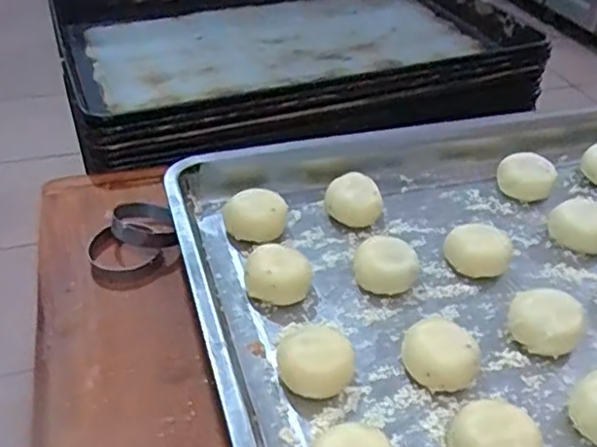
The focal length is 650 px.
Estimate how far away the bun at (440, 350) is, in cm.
45.2
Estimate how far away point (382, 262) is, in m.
0.498
